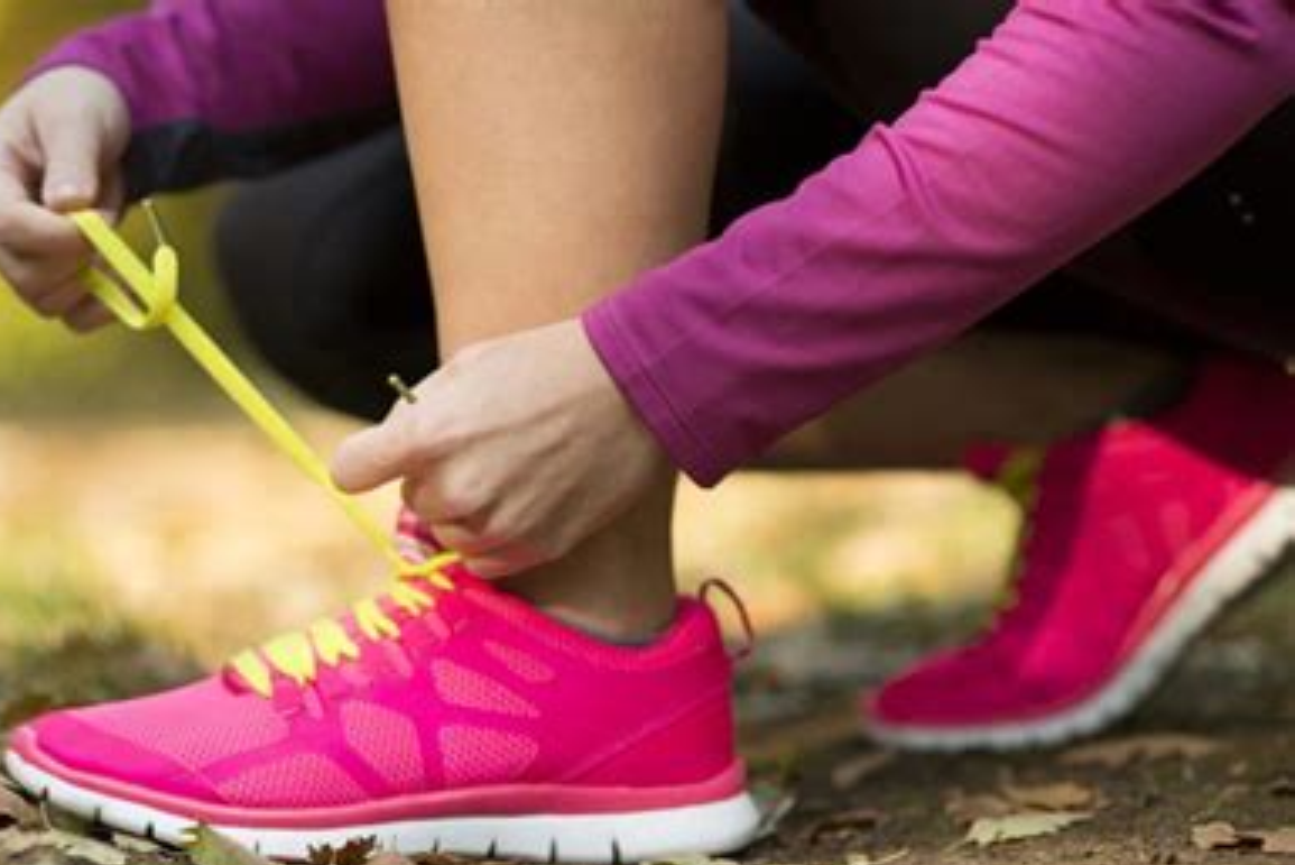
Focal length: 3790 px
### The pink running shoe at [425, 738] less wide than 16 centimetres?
Yep

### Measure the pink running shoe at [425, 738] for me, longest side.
Approximately 26 centimetres

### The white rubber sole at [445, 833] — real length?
Approximately 27 centimetres

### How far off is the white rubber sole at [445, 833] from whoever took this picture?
Approximately 139 centimetres

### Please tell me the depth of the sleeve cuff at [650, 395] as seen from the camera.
Approximately 130 centimetres

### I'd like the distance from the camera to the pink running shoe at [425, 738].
Approximately 138 centimetres

